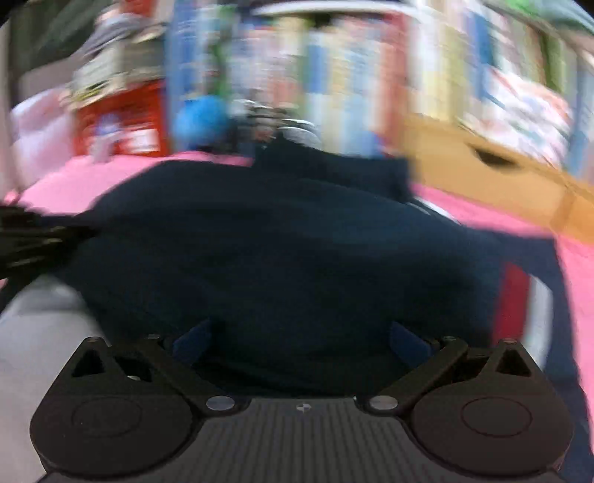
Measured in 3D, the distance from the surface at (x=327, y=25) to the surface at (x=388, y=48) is 89 millimetres.
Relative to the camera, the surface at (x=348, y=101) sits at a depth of 325 millimetres.
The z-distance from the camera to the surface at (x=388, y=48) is 255 millimetres.
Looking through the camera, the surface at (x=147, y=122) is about 379 millimetres away.
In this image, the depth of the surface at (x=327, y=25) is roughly 270 millimetres.
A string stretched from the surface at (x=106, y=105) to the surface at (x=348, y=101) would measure 458 millimetres.
